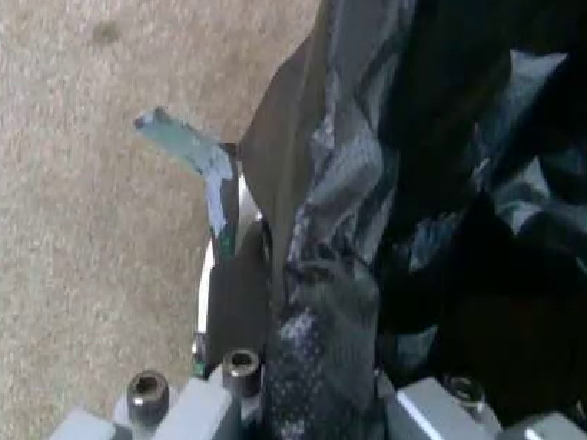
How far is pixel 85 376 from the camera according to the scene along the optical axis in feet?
0.995

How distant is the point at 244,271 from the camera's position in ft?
0.409

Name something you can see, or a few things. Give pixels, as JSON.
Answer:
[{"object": "garbage bag", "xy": [328, 333]}]

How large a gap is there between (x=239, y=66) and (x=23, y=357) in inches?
8.72

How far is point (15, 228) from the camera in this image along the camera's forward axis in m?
0.286

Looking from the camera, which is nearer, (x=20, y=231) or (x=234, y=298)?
(x=234, y=298)

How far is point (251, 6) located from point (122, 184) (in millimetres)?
143

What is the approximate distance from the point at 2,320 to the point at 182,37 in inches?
7.69

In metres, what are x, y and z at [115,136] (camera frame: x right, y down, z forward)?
(-0.127, -0.044, 0.317)

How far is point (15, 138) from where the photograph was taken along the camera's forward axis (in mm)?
288

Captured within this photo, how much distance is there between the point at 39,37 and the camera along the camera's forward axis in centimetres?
29.5

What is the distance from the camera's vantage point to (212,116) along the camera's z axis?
348mm

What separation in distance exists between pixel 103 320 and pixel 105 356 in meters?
0.019

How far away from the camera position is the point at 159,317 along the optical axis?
328 millimetres

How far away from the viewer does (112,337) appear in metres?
0.312

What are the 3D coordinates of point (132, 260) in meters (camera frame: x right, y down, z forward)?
(-0.116, 0.022, 0.320)

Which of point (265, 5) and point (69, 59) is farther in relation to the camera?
point (265, 5)

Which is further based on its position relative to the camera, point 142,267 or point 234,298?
point 142,267
